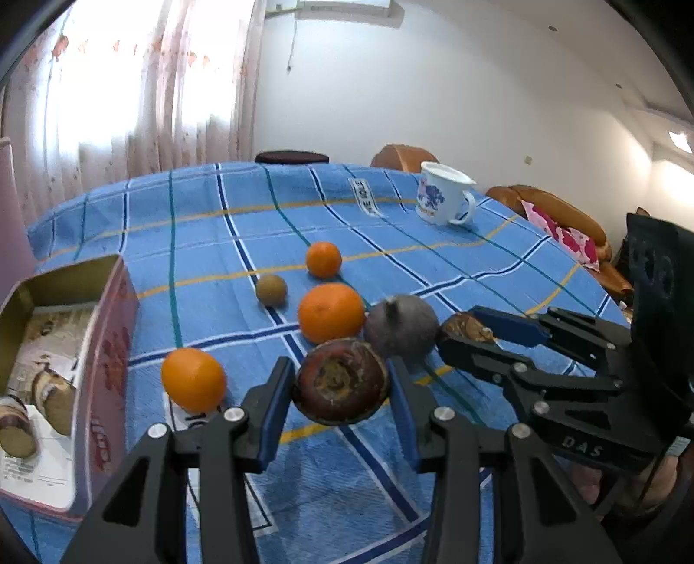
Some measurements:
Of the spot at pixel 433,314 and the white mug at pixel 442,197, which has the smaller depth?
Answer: The spot at pixel 433,314.
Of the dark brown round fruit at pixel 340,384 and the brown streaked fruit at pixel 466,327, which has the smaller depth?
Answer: The dark brown round fruit.
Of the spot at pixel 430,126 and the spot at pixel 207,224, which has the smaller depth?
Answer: The spot at pixel 207,224.
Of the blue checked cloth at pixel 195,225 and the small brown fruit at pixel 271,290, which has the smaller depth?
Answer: The small brown fruit.
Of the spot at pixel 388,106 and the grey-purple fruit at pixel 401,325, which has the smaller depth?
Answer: The grey-purple fruit at pixel 401,325.
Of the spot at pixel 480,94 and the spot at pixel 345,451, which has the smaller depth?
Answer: The spot at pixel 345,451.
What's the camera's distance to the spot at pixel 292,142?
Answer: 2.180 meters.
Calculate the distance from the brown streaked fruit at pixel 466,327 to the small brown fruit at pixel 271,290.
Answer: 0.143 meters.
